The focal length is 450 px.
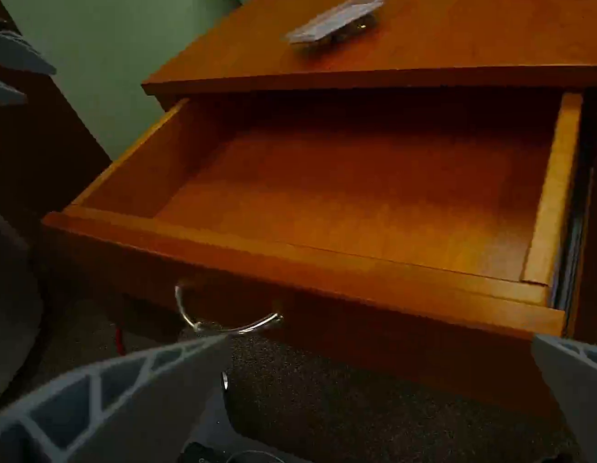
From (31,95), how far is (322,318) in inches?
30.03

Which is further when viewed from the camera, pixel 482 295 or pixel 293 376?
pixel 293 376

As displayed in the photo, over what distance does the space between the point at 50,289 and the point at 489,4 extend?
4.957ft

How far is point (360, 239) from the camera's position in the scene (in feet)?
1.28

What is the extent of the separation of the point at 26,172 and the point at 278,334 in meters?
0.70

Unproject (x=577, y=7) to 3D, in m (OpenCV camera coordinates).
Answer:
(0.242, -0.202, 0.339)

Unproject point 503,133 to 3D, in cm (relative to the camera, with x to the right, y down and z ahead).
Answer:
(20.0, -9.8, 41.2)

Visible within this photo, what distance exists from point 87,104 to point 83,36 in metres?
0.13

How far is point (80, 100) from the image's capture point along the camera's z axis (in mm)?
901

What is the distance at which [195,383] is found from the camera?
0.10 metres

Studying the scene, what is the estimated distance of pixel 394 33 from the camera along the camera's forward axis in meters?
0.42

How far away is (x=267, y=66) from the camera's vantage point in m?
0.47

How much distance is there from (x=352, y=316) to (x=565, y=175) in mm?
159

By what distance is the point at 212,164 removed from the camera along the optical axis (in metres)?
0.58

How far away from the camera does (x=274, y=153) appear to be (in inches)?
21.22

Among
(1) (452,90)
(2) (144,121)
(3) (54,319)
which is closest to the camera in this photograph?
(1) (452,90)

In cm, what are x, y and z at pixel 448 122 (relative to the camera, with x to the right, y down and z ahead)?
(15.7, -11.8, 45.9)

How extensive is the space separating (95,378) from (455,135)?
423 mm

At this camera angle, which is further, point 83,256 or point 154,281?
point 83,256

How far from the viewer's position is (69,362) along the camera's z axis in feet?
3.93

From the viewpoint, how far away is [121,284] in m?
0.44

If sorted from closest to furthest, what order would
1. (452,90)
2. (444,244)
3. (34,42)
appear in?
(444,244) < (452,90) < (34,42)

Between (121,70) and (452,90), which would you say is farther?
(121,70)
